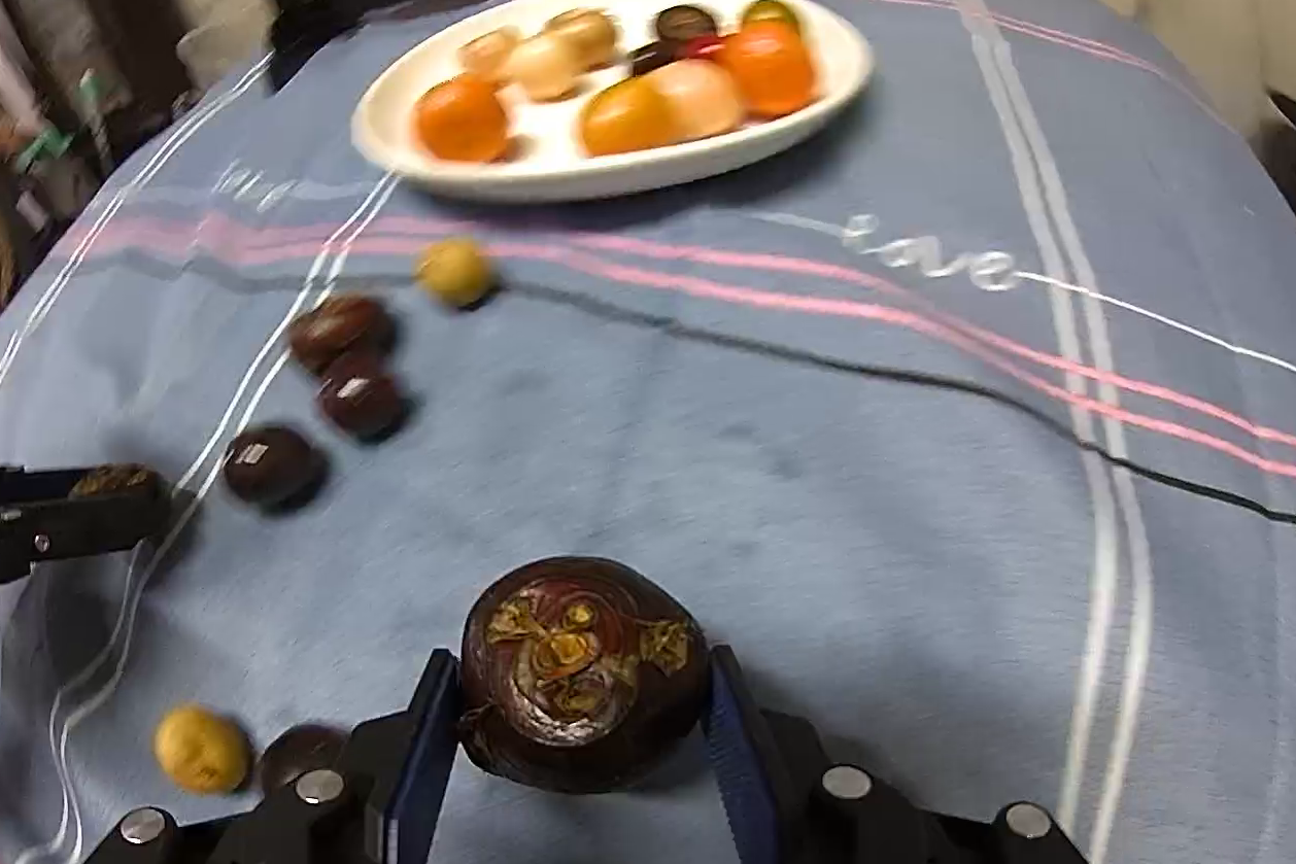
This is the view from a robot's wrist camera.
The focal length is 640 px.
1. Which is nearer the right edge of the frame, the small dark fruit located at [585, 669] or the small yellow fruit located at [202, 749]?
The small dark fruit
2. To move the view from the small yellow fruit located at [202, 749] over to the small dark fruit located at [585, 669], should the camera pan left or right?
Right
